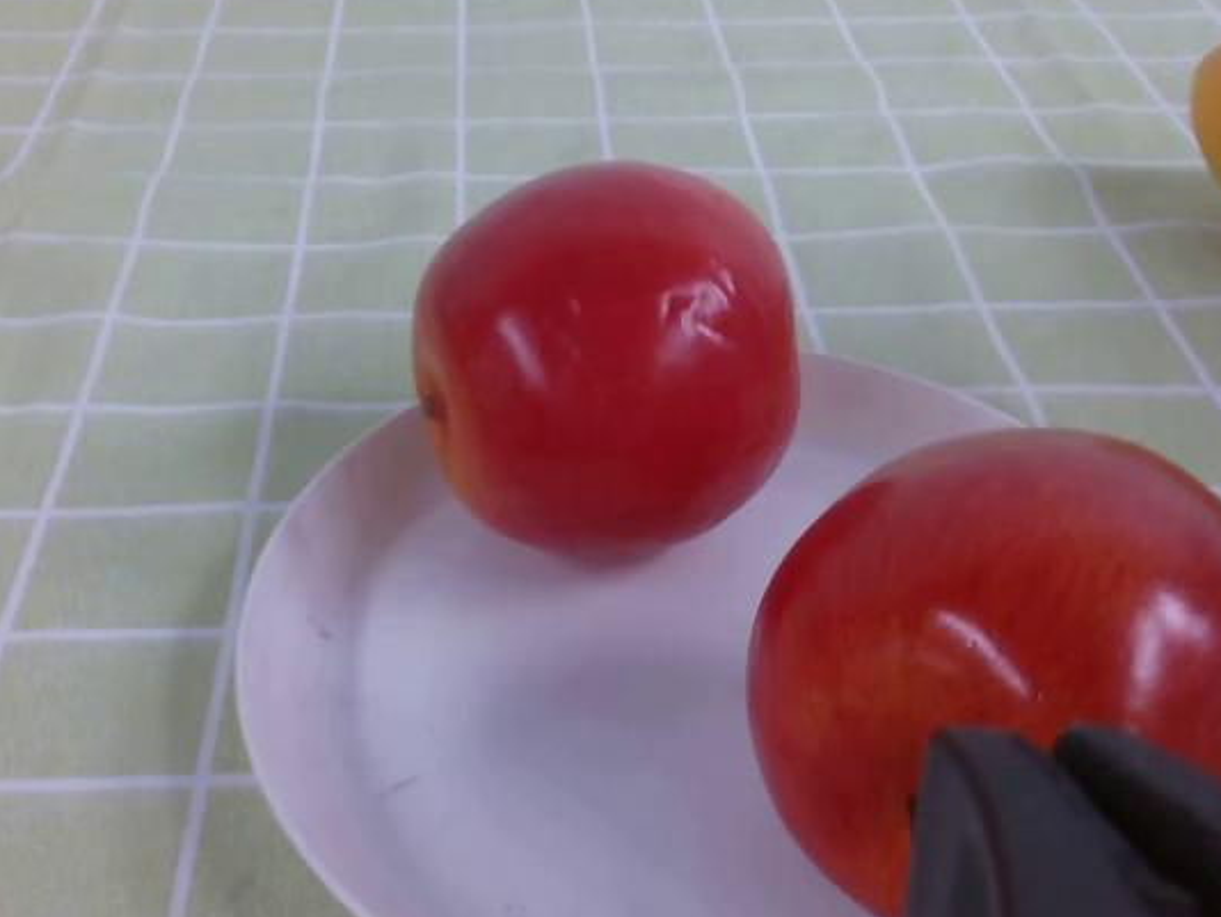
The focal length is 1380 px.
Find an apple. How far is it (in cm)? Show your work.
Position in the image: (607, 335)
Endpoints: (587, 166), (622, 555)
Size in pixels = sqrt((622 - 587)**2 + (555 - 166)**2) = 391 px
Actual size ~ 7.6 cm
Depth = focal length * actual size / size in pixels = 1380 * 7.6 / 391 = 26.8 cm
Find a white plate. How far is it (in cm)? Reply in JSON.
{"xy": [495, 730], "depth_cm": 27.1}
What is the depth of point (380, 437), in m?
0.311
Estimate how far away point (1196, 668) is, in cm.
17.5
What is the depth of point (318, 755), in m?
0.262
